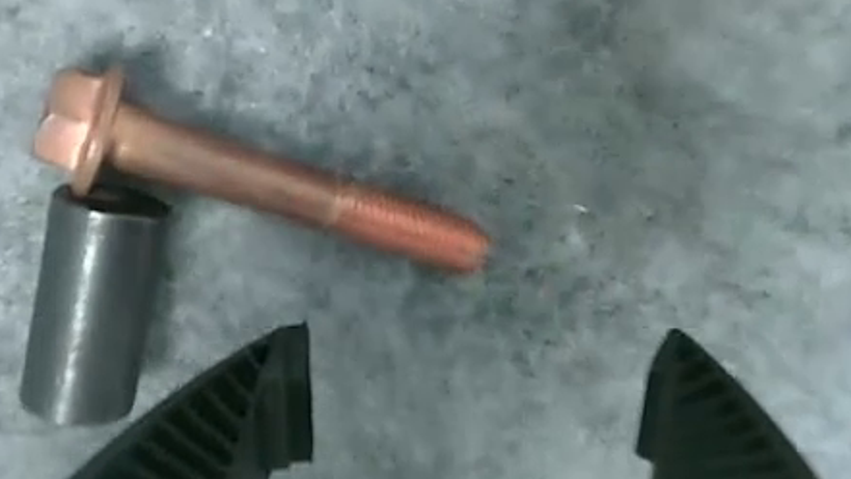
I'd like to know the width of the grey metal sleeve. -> 1.8 cm
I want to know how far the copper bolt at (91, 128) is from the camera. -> 12.4 cm
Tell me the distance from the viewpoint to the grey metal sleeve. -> 12.8 cm
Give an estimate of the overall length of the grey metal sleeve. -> 3.6 cm
